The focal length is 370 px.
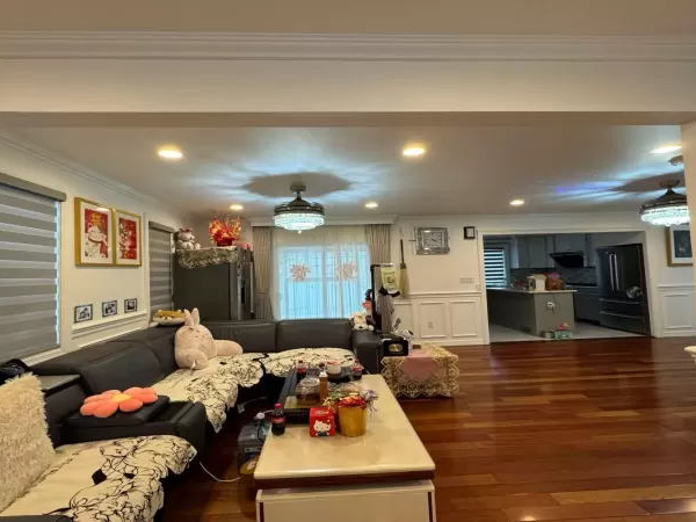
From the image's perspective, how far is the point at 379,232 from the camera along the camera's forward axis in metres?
6.11

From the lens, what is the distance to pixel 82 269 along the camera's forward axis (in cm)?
290

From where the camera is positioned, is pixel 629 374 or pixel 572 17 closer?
pixel 572 17

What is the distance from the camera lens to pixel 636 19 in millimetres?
1376

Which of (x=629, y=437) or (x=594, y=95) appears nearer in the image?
(x=594, y=95)

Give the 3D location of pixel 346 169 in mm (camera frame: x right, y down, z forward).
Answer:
(-21, -806, 3235)

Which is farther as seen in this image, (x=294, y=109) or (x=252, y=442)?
(x=252, y=442)

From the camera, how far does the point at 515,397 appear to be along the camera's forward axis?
3710 mm

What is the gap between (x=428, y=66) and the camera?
57.3 inches

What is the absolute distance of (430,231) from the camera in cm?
636

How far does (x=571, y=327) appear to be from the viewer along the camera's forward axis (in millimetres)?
6814

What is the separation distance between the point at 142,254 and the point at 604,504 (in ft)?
14.0

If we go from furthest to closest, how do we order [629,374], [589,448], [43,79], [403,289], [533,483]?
[403,289] > [629,374] > [589,448] > [533,483] > [43,79]

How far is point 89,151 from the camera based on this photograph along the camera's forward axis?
8.35 feet

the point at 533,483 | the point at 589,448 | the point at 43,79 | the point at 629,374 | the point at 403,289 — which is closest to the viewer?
the point at 43,79

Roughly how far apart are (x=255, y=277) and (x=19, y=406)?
439cm

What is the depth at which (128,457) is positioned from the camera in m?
1.66

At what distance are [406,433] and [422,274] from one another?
4700mm

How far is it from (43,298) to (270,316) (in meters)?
3.57

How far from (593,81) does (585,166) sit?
2.26m

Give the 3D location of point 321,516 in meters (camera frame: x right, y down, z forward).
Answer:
(-0.10, 0.96, 1.37)

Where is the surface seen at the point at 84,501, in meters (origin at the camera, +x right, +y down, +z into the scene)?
(-0.99, 0.90, 1.33)

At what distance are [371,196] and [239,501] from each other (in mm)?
3334
